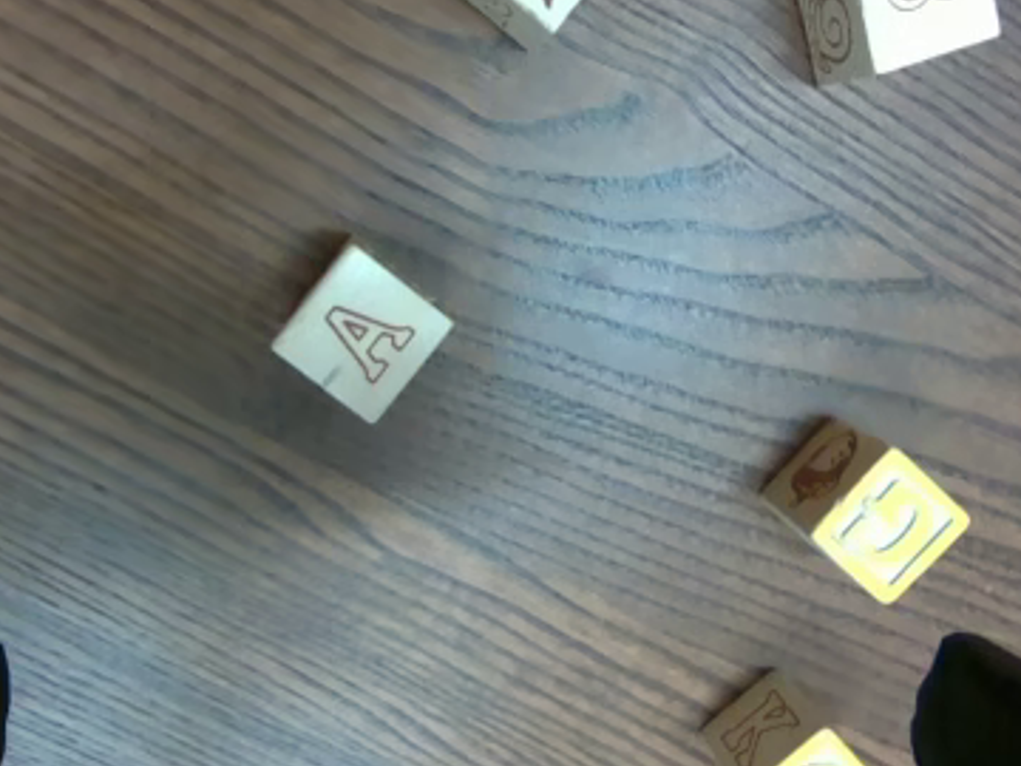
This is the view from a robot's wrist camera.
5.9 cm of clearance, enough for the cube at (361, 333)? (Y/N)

Y

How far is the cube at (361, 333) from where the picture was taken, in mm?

207 mm from the camera.

